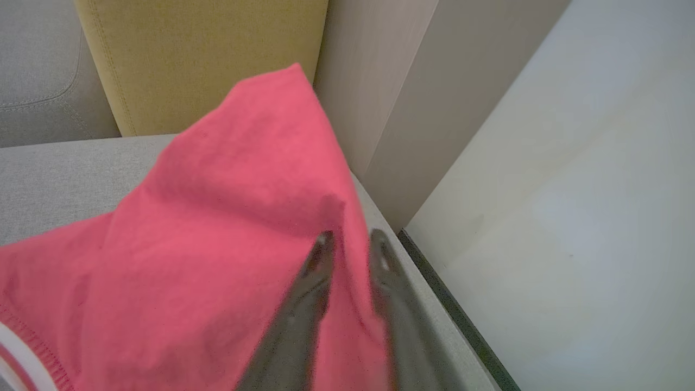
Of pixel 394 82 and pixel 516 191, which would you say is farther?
pixel 516 191

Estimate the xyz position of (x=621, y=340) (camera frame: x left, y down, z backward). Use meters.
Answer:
(-0.338, 0.152, -0.313)

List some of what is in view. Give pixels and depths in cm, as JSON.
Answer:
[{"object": "yellow backrest", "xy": [201, 60], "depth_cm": 34.2}]

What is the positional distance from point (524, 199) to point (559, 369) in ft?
0.85

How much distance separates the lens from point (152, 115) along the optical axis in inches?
14.74

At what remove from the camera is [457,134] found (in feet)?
1.41

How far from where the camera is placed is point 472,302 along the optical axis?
1.632 feet

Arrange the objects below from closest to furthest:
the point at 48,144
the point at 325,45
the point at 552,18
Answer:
the point at 48,144, the point at 552,18, the point at 325,45

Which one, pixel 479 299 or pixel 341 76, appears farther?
pixel 479 299

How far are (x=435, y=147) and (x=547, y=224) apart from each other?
7.61 inches

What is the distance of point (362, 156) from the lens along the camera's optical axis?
1.356 feet

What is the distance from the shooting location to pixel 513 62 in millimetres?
357

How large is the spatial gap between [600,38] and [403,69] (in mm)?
229

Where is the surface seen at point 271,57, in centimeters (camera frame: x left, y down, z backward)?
(11.0, -23.0, -38.1)

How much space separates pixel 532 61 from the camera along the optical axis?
14.26 inches

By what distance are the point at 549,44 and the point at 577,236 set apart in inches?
10.03

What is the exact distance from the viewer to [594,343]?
13.35 inches

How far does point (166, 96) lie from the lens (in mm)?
360
